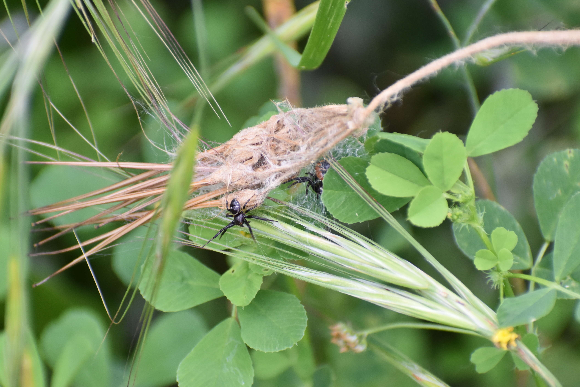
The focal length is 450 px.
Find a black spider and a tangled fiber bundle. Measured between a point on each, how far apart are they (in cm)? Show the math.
Black spider: pixel (238, 218), depth ≈ 9.2 cm
Tangled fiber bundle: pixel (214, 172), depth ≈ 9.3 cm
Difference in the image plane ≈ 1.1 cm
Depth difference = 9.3 - 9.2 = 0.1 cm
Distance = √(difference in the image plane² + depth difference²) = √(1.1² + 0.1²) = 1.1 cm
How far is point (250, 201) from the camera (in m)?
0.090
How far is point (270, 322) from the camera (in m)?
0.095
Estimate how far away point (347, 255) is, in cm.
8.8
